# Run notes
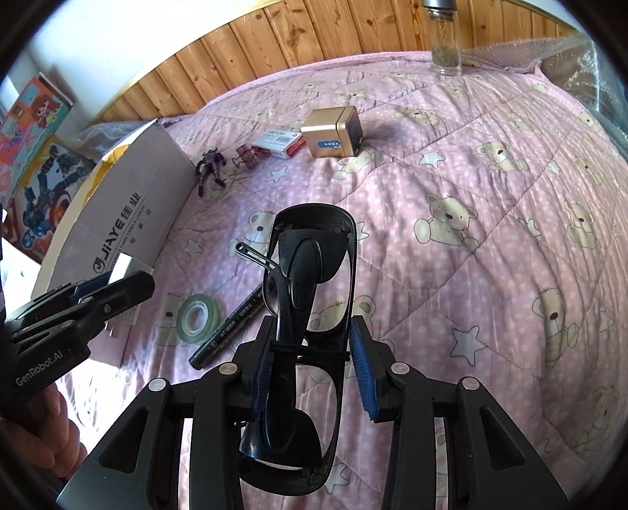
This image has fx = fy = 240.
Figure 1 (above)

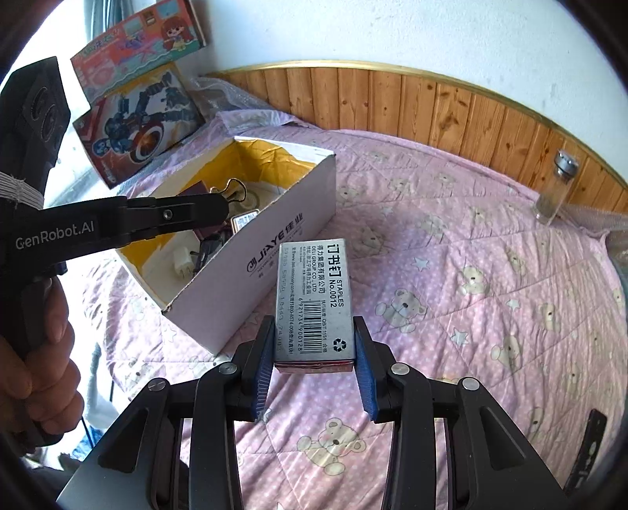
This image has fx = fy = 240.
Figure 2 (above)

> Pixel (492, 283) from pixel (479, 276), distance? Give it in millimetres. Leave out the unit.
27
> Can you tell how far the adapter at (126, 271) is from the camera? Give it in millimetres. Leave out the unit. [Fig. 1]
121
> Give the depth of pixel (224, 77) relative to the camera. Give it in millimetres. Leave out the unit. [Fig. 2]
700
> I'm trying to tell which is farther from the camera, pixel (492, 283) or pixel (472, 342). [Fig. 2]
pixel (492, 283)
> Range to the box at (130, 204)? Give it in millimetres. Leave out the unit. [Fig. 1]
221
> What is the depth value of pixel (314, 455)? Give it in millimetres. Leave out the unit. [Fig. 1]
85
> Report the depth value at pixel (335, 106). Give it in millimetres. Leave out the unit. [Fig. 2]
616
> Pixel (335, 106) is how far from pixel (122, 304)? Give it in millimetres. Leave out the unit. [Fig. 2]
734
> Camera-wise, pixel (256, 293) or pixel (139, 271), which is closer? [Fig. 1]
pixel (139, 271)
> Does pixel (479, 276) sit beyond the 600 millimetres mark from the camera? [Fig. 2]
No
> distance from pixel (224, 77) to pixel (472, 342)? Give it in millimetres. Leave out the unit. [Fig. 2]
1083
